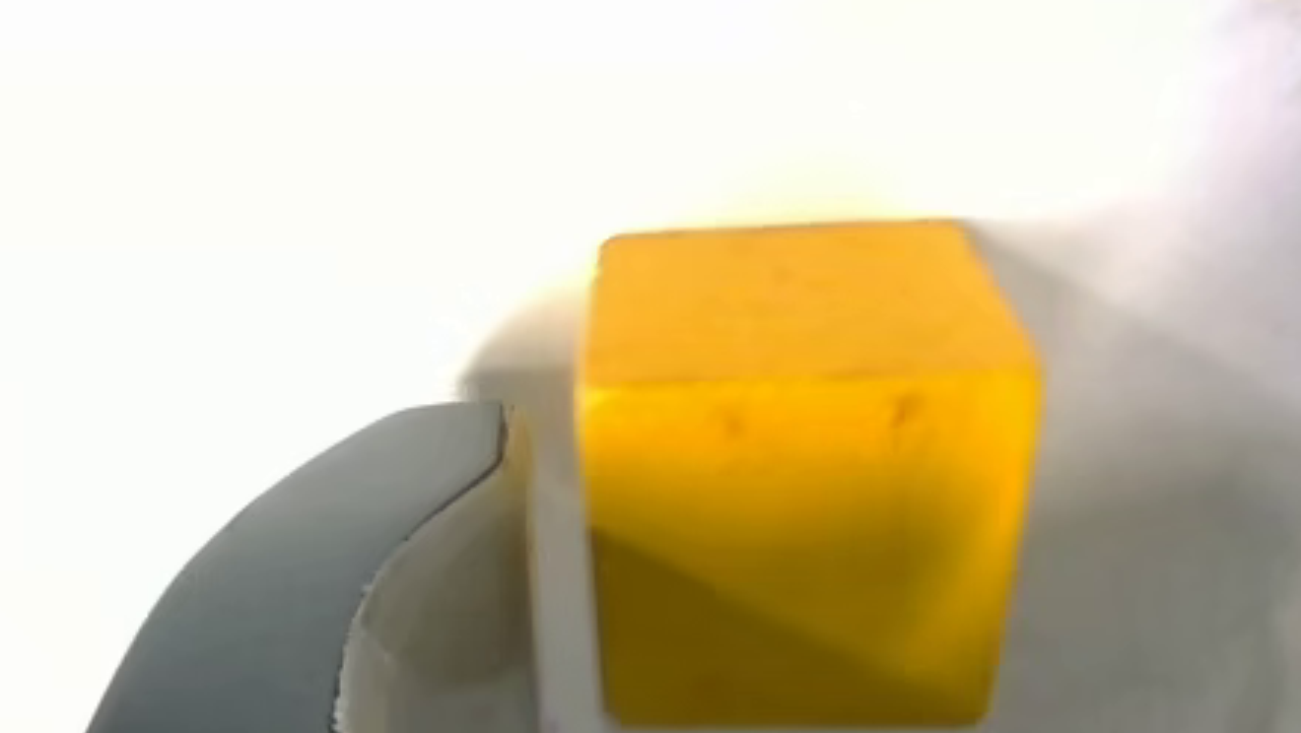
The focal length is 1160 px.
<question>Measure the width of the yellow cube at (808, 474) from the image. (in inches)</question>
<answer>1.5 inches</answer>
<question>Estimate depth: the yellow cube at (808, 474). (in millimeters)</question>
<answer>99 millimeters</answer>
